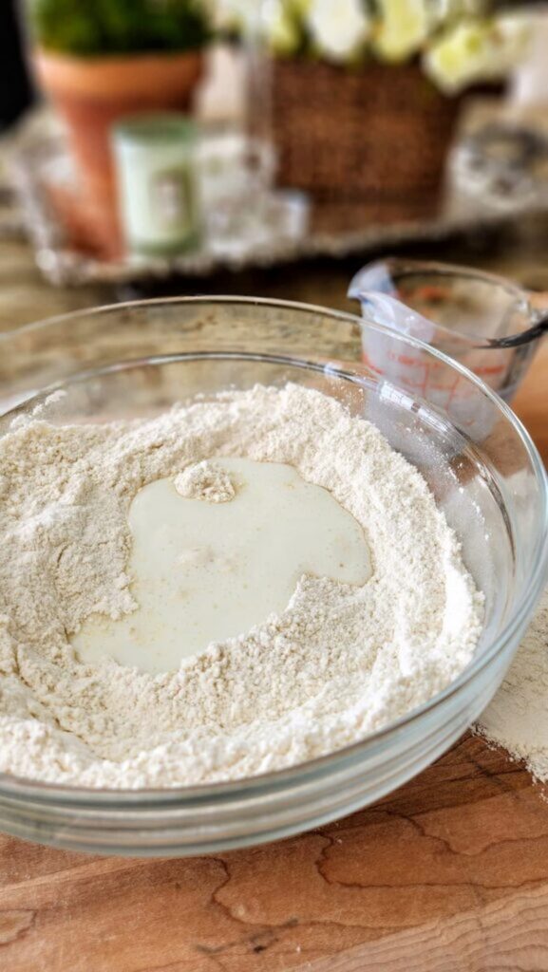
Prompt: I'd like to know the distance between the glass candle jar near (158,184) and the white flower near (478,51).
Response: It's about 28.5 centimeters.

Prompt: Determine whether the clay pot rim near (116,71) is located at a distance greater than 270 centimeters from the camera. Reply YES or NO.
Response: NO

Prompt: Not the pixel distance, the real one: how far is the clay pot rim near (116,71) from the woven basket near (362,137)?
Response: Best guess: 22.1 centimeters.

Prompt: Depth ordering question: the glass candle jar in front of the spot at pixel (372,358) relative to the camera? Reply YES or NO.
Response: NO

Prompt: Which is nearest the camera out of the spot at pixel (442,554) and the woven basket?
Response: The spot at pixel (442,554) is closest.

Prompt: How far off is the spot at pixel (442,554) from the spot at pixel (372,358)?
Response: Roughly 12.6 centimeters.

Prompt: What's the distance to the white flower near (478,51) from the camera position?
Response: Estimated at 107.6 centimeters.

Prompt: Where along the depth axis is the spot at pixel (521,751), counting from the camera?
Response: Looks like 68.2 centimeters.

